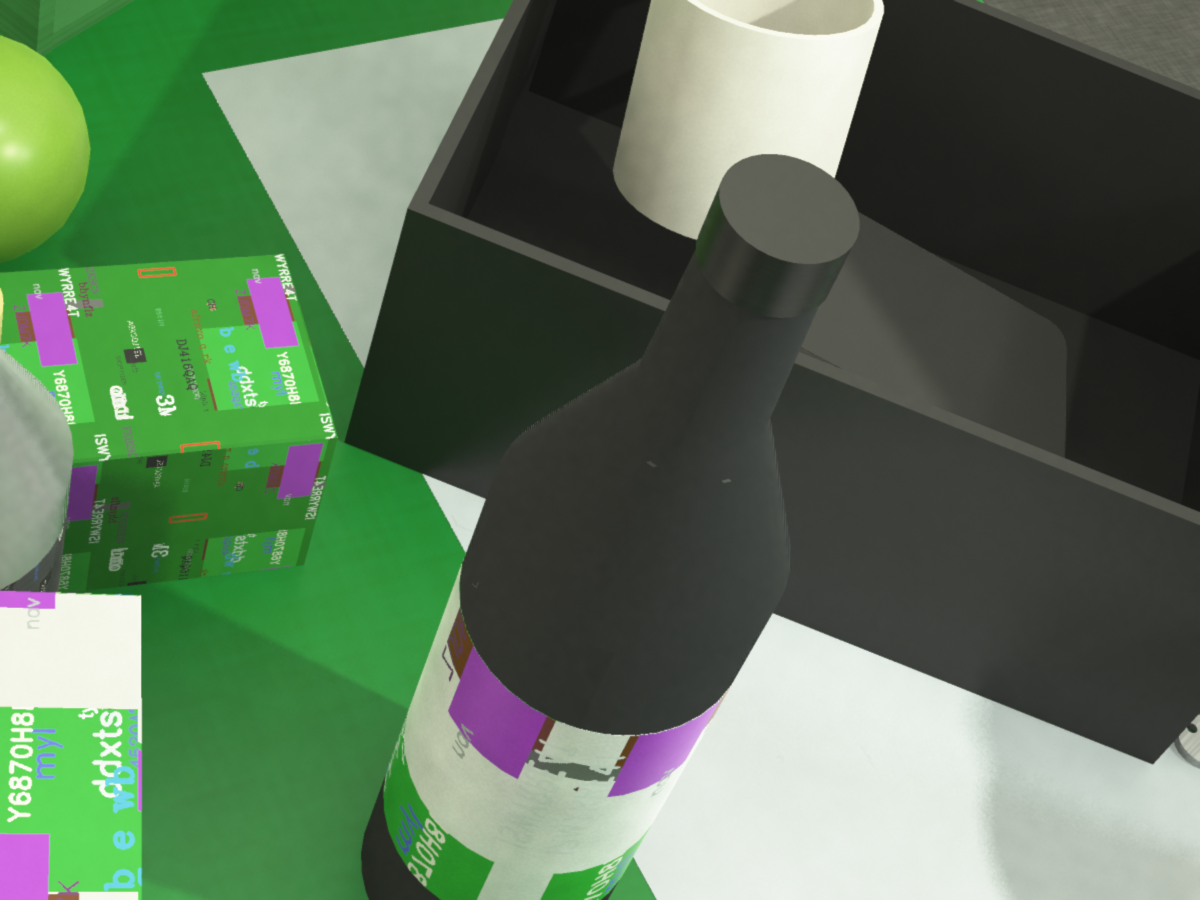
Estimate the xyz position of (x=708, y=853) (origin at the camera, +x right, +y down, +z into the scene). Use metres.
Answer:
(0.034, 0.128, 0.712)

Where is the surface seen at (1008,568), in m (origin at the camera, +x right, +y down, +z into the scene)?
(0.131, 0.038, 0.723)

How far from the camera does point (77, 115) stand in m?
0.76

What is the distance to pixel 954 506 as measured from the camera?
0.71 m

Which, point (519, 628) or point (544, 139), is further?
point (544, 139)

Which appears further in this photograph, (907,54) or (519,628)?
(907,54)

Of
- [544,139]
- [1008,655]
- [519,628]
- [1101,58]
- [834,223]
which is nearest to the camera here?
[834,223]

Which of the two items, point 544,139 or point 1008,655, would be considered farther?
point 544,139

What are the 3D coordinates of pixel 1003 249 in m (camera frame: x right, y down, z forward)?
(0.159, -0.079, 0.885)

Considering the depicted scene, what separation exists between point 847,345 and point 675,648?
279 millimetres

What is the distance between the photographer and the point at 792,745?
2.441ft

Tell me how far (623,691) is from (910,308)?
313 millimetres

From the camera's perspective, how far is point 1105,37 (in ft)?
6.86

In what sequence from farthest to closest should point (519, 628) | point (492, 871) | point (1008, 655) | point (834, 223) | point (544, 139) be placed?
point (544, 139) > point (1008, 655) > point (492, 871) > point (519, 628) > point (834, 223)

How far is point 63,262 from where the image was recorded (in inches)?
31.05

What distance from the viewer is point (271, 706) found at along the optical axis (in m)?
0.70

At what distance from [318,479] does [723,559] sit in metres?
0.22

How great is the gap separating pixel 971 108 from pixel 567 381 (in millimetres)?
220

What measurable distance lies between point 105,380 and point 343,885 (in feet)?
0.55

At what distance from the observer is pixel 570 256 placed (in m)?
0.85

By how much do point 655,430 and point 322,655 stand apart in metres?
0.25

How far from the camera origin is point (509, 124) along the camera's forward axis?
86.7 cm

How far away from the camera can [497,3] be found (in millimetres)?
925
